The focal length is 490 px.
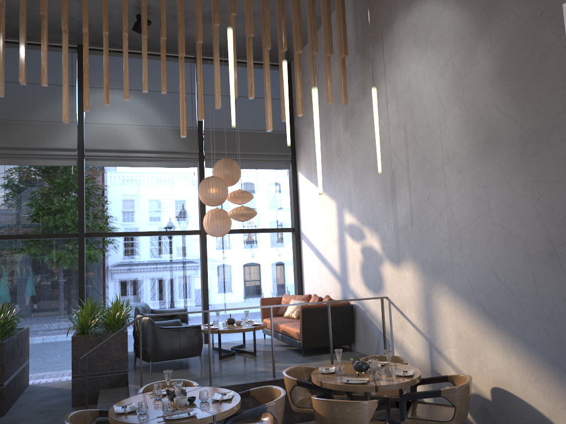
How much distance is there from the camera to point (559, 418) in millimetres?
3943

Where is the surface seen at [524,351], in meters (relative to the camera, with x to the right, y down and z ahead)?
(2.11, 1.22, 4.27)

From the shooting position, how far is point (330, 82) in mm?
6967

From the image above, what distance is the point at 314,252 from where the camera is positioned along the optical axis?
8.81 metres

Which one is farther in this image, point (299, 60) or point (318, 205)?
point (318, 205)

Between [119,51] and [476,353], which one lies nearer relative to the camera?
[476,353]

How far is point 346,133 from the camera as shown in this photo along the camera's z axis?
7.54 m

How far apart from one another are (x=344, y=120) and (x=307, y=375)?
3952mm

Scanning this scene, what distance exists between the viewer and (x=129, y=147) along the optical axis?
8.65m

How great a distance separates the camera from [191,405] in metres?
4.09

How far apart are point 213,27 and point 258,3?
138 centimetres

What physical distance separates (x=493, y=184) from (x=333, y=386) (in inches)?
95.2

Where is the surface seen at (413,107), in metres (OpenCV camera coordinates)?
(1.55, -1.24, 5.82)

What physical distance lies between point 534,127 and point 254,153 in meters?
5.87

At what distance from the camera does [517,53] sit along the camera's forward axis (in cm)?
430

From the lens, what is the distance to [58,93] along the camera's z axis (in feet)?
27.7

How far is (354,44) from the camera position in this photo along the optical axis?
7237 mm

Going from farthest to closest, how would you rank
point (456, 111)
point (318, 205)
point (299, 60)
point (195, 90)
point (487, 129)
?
point (195, 90), point (318, 205), point (299, 60), point (456, 111), point (487, 129)

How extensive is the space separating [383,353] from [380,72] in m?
3.75

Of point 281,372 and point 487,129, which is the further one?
point 281,372

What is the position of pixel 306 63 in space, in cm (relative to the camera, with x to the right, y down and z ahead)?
(43, -275, 908)

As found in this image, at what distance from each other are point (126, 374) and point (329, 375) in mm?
3084

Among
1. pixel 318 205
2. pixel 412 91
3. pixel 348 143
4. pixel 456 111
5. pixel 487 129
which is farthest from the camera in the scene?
pixel 318 205
